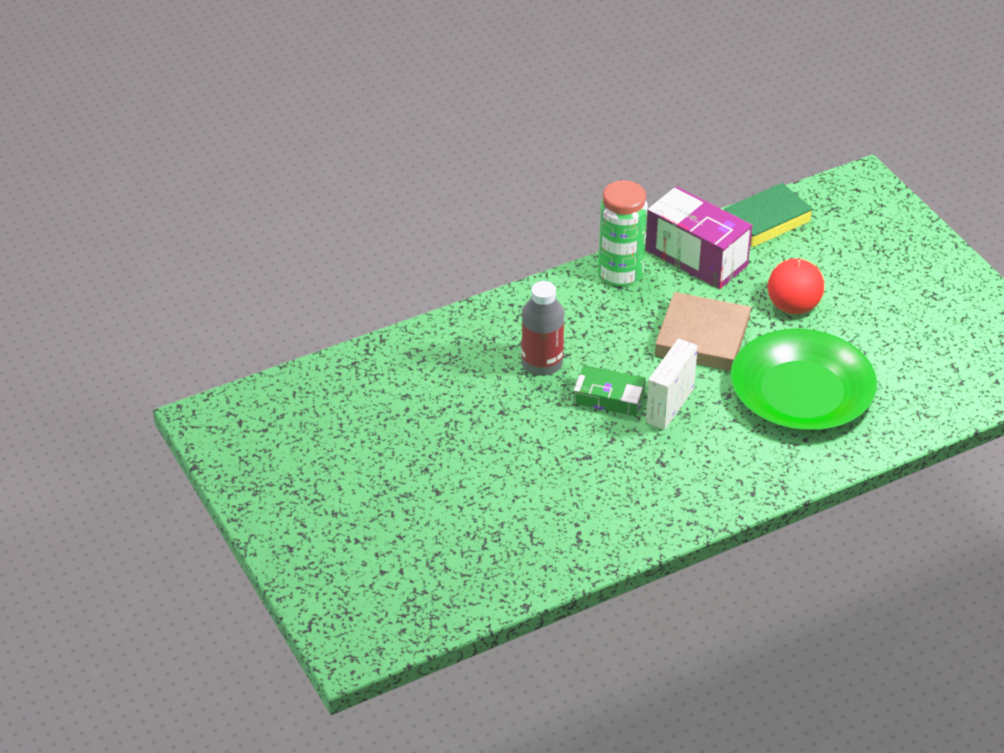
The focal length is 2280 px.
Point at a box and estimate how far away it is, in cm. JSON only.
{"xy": [609, 390], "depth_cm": 290.6}
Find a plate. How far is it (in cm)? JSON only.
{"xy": [804, 378], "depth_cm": 295.2}
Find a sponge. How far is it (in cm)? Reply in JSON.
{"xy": [771, 212], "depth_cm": 316.1}
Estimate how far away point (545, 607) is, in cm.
267.6
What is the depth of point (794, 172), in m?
4.462
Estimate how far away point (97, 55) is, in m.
4.735
